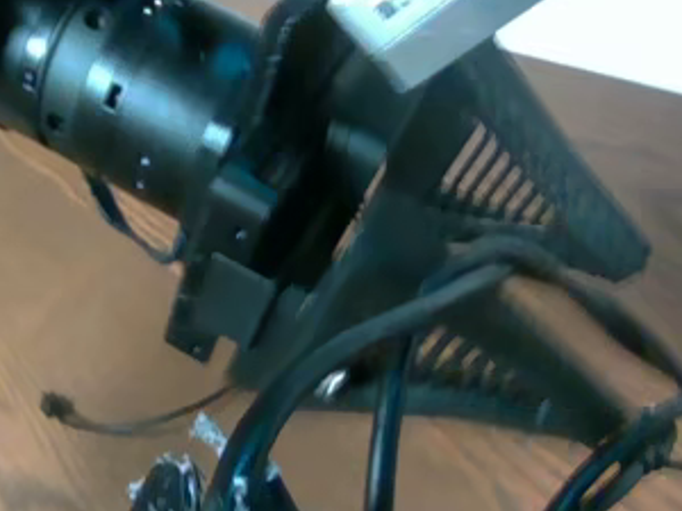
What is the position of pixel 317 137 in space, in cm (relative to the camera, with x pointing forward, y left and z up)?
(16.6, 0.6, 2.6)

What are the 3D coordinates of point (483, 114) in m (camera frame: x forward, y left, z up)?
(0.192, -0.034, 0.035)

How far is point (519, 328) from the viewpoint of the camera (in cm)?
17.5

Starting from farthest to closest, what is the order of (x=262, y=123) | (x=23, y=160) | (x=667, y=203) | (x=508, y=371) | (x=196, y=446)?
1. (x=23, y=160)
2. (x=667, y=203)
3. (x=196, y=446)
4. (x=508, y=371)
5. (x=262, y=123)

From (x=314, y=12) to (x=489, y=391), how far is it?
99 mm

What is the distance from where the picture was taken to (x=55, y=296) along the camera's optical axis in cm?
64.9

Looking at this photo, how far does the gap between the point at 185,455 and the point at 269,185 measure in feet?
1.325

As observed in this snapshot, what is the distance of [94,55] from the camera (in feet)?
0.559

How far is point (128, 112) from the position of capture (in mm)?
171

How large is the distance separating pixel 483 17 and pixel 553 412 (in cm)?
9.8

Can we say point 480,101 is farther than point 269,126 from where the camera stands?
Yes

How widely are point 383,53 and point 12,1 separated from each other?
0.094 meters

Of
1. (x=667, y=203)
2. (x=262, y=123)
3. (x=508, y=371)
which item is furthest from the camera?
(x=667, y=203)

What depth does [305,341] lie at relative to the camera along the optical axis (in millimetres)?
171

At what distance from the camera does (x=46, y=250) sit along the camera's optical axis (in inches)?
27.23

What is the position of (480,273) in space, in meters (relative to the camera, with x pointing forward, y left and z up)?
(0.167, -0.029, -0.004)

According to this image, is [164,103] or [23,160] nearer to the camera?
[164,103]

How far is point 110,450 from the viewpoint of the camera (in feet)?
1.741

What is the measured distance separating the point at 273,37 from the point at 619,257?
11.1 centimetres

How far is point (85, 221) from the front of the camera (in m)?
0.706

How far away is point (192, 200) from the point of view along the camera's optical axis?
17.3 centimetres

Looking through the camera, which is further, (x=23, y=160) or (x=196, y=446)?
(x=23, y=160)

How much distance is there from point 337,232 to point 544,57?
1.863 feet
